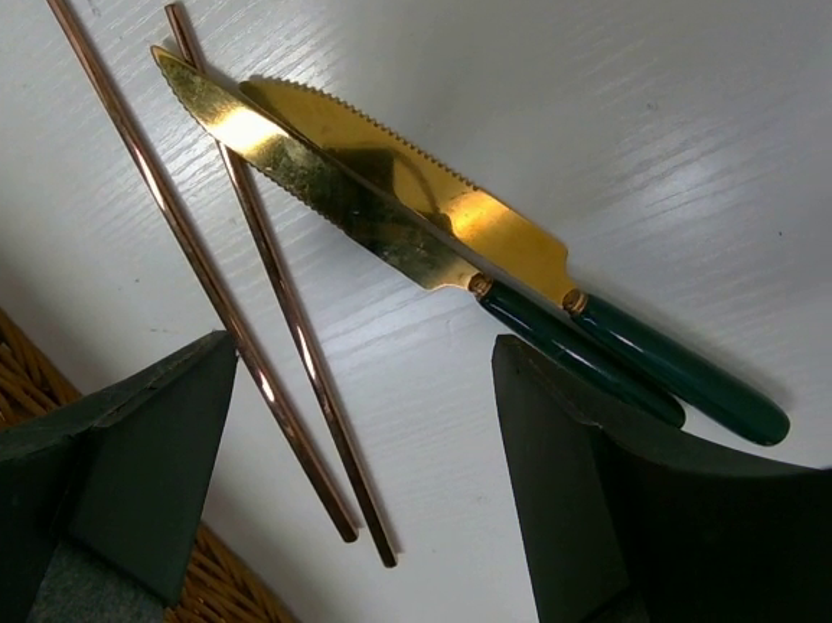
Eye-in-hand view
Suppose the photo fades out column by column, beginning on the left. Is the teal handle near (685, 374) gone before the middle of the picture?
no
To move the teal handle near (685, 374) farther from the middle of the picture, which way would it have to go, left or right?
right
